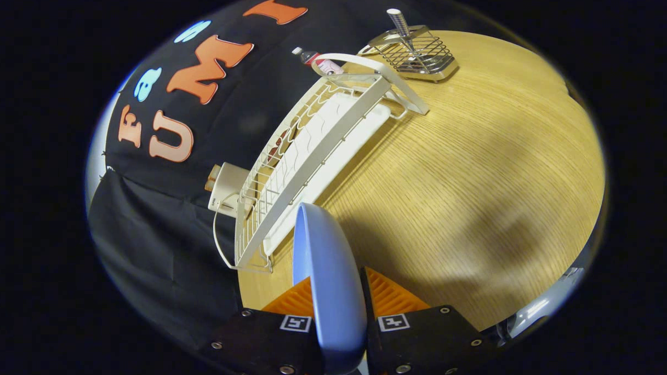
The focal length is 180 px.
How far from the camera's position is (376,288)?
9.7 centimetres

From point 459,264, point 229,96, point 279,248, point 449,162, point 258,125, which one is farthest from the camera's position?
point 258,125

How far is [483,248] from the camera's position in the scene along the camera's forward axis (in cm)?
9.8

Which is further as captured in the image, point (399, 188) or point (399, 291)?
point (399, 188)

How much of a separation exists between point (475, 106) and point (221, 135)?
2.822 feet

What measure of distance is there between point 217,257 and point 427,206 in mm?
1020

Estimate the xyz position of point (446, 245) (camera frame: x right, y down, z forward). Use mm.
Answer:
(98, 57, 126)

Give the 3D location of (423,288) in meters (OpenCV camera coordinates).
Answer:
(0.080, 0.104, 0.121)

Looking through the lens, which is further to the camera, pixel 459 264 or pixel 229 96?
pixel 229 96

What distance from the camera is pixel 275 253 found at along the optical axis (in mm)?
353

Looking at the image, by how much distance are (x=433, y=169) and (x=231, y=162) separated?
0.87 meters

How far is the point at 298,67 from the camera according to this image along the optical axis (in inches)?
21.38

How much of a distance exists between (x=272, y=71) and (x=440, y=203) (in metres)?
0.74

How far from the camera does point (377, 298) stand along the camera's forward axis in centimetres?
8.5

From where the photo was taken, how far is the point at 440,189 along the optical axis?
15.4 centimetres

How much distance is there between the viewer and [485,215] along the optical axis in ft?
0.35

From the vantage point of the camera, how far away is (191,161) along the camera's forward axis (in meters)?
0.69

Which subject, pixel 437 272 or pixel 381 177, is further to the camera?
pixel 381 177

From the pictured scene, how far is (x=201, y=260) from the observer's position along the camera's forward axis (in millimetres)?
673

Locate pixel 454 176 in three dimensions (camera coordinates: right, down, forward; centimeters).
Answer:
(11.8, -1.4, 14.7)

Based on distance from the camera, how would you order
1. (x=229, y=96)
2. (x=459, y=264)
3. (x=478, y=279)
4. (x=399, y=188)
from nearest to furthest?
(x=478, y=279) → (x=459, y=264) → (x=399, y=188) → (x=229, y=96)

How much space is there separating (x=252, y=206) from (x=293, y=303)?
21.43 inches

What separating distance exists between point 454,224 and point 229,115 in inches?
32.34
